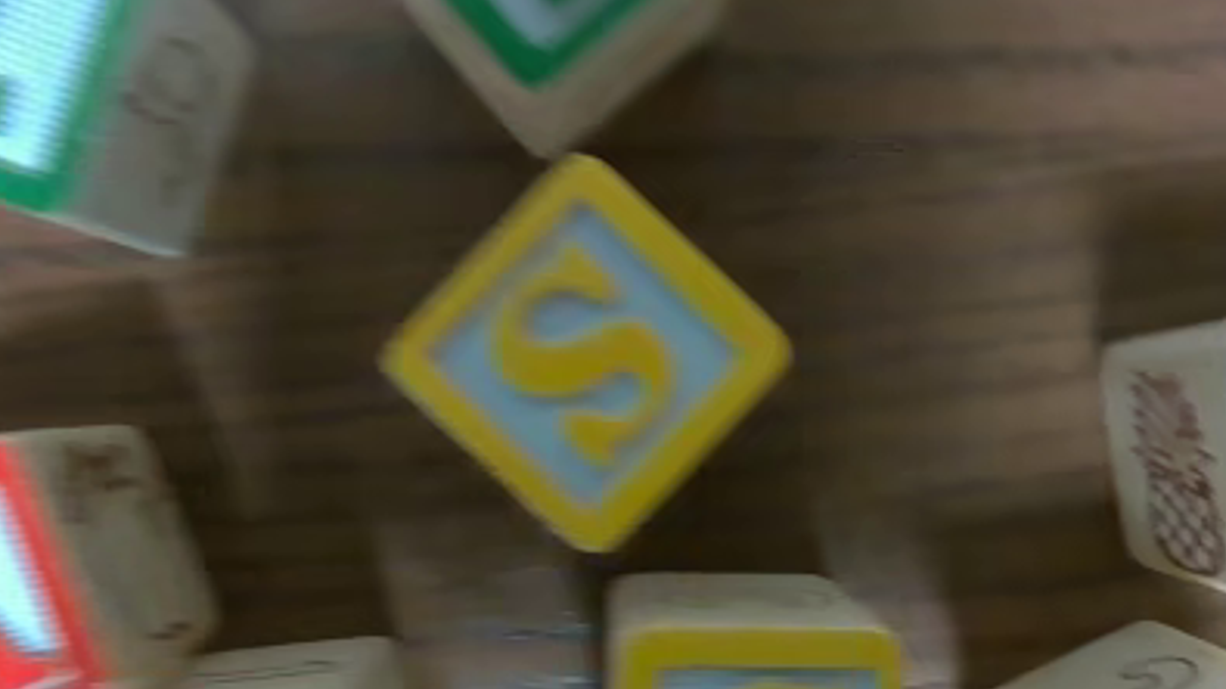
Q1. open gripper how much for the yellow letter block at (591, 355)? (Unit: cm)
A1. Just about 3.0 centimeters.

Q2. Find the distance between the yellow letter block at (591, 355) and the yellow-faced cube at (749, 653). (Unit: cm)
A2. Looks like 3.4 centimeters.

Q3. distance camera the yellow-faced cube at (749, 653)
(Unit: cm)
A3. Around 10.2 centimeters.

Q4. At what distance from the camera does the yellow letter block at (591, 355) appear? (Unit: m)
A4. Estimated at 0.101 meters.

